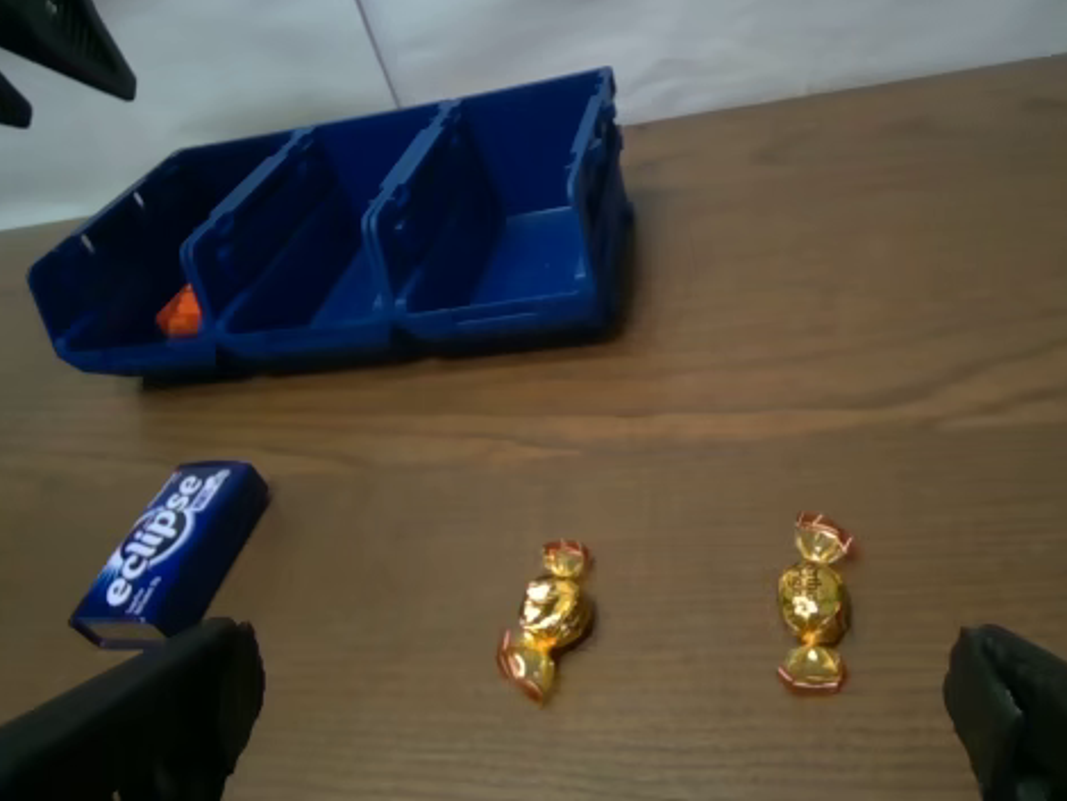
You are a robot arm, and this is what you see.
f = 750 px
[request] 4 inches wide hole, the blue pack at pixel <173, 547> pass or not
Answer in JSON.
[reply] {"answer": true}
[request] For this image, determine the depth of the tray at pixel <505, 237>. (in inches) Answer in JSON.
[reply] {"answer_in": 18.2}
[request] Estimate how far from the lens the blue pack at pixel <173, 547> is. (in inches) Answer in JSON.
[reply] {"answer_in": 11.2}
